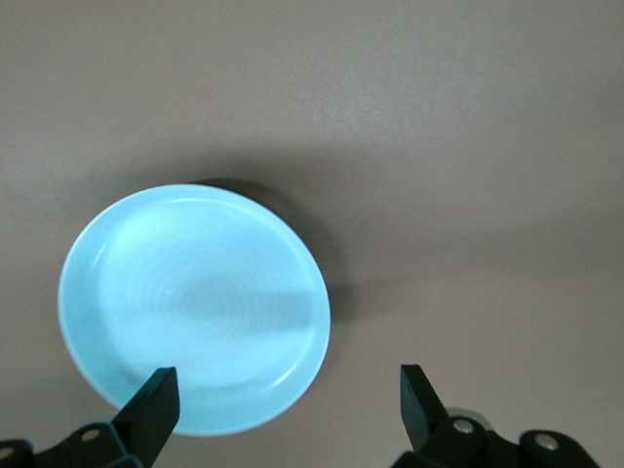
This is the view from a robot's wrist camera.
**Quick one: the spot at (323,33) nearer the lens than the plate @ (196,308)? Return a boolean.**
True

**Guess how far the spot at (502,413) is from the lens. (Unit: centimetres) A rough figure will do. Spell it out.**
Twenty-nine centimetres.

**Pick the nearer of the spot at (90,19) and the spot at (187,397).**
The spot at (90,19).

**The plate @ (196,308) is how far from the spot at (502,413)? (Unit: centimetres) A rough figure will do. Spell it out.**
Twenty-five centimetres.

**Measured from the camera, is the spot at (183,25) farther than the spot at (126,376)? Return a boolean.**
False

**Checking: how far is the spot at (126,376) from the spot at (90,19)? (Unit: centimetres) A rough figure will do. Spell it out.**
Twenty-five centimetres.

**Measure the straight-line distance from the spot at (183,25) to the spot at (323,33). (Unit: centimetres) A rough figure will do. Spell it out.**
Nine centimetres.

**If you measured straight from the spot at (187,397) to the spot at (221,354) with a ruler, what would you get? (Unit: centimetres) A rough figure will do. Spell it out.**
Five centimetres.

